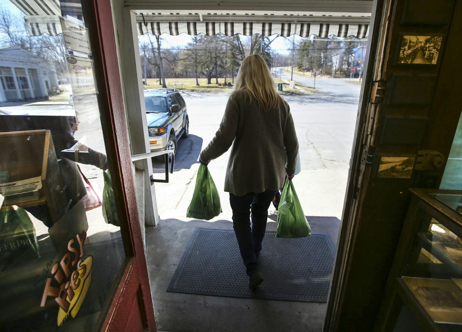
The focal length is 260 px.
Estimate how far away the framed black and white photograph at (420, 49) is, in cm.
109.7
